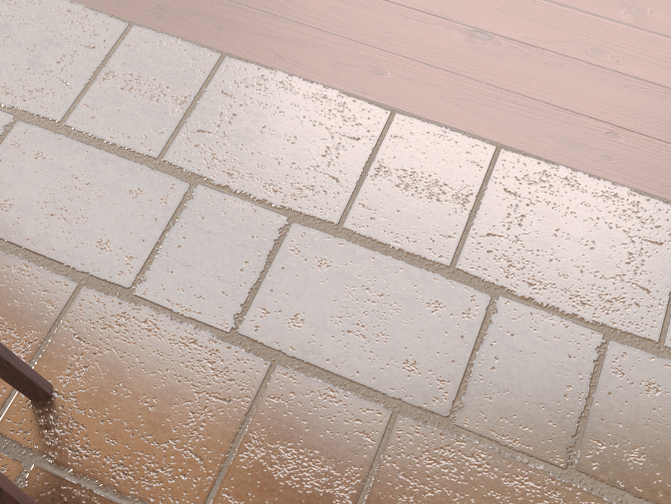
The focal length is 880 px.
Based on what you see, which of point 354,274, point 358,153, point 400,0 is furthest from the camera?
point 400,0

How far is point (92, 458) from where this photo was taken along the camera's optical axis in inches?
75.6

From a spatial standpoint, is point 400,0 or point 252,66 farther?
point 400,0

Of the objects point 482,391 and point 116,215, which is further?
point 116,215

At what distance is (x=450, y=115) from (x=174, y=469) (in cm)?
121

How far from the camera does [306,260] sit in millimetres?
2206

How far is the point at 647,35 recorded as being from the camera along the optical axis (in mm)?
2660

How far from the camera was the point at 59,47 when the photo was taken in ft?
8.25

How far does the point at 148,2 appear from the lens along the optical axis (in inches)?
103

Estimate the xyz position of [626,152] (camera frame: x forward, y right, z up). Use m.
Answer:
(2.44, 0.78, 0.27)

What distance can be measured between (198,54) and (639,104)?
125 centimetres

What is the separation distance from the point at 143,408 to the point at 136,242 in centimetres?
45

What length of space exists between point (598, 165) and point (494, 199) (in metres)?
0.31

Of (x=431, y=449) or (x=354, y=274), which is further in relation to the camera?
(x=354, y=274)

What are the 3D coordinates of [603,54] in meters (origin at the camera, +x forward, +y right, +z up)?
(2.61, 0.77, 0.57)

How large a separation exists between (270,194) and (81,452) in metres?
0.81

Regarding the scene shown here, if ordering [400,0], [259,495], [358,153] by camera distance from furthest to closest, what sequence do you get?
[400,0]
[358,153]
[259,495]

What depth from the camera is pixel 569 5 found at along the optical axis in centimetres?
271

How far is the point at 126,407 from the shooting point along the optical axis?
198 cm

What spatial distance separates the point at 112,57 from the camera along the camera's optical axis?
2506 millimetres

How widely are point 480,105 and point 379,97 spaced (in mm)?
279

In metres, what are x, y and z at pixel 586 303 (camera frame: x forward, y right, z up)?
(2.19, 0.61, -0.13)

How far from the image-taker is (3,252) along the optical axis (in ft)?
7.11
